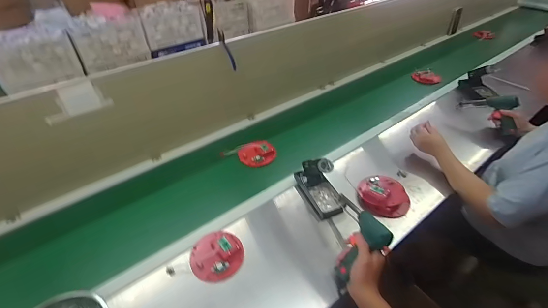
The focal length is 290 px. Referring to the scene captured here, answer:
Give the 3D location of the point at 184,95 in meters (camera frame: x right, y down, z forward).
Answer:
(-0.393, -0.255, 1.250)

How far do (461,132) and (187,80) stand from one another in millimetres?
1132

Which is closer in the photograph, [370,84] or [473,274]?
[473,274]

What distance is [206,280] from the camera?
2.023ft

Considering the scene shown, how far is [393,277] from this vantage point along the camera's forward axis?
1150mm

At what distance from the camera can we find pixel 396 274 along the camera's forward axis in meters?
1.145

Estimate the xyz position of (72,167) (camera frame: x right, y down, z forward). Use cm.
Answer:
(-72.7, 4.7, 103.0)

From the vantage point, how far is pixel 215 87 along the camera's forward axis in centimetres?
126.6

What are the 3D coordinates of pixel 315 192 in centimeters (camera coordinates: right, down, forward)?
(11.3, 10.6, 78.7)

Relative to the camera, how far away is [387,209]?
2.496 feet

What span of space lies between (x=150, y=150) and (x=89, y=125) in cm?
24.8

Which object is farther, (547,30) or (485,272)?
(485,272)

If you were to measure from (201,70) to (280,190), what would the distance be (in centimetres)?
69.9

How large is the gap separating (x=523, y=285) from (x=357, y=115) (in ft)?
3.498

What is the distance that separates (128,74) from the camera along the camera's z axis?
111.5 centimetres

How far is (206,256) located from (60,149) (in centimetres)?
72.8

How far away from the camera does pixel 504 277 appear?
3.304 feet

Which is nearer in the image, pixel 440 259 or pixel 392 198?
pixel 392 198

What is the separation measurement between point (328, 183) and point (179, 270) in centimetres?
44.0

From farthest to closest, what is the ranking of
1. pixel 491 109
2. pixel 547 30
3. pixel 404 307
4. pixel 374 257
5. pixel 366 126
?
1. pixel 366 126
2. pixel 404 307
3. pixel 491 109
4. pixel 547 30
5. pixel 374 257

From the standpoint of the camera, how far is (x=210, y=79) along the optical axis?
1246 millimetres

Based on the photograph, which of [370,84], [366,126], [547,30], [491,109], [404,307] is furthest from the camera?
[366,126]

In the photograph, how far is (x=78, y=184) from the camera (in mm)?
1050
